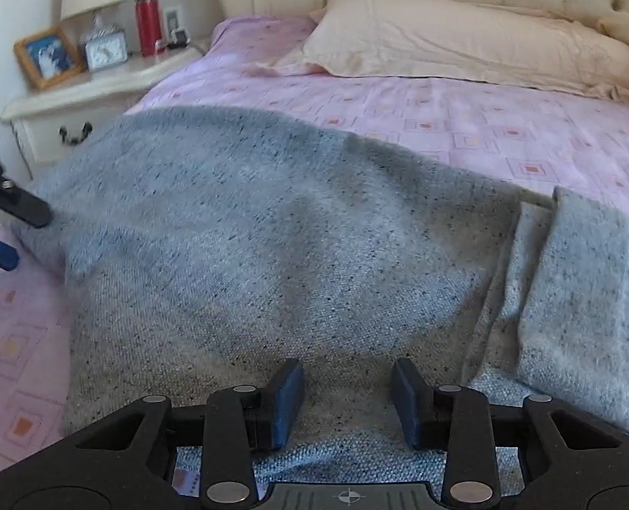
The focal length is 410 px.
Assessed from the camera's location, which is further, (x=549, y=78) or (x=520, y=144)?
(x=549, y=78)

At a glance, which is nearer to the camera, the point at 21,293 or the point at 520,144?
the point at 21,293

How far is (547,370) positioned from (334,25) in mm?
564

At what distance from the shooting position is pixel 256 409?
0.301 feet

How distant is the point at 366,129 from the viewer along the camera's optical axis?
0.348 meters

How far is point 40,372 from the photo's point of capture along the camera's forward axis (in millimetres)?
153

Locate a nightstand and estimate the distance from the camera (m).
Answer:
[75, 102], 0.757 m

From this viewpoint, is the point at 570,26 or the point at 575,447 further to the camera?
the point at 570,26

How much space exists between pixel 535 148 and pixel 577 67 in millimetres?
342

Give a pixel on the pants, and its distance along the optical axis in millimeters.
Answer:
(253, 252), 182 millimeters

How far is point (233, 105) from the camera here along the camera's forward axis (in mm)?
445

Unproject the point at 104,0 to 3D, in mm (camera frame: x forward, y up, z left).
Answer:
(791, 644, 540)

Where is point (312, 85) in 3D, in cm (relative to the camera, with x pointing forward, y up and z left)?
(48.5, 21.3, 0.5)

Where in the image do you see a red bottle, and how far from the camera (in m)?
(147,20), 0.790 m

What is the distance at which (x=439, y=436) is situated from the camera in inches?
3.27

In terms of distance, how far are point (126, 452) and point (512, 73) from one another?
640mm

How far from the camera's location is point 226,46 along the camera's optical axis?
2.478ft

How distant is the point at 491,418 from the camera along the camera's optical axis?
79 millimetres

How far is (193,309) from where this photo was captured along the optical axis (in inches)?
6.32

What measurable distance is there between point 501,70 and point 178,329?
1.896ft
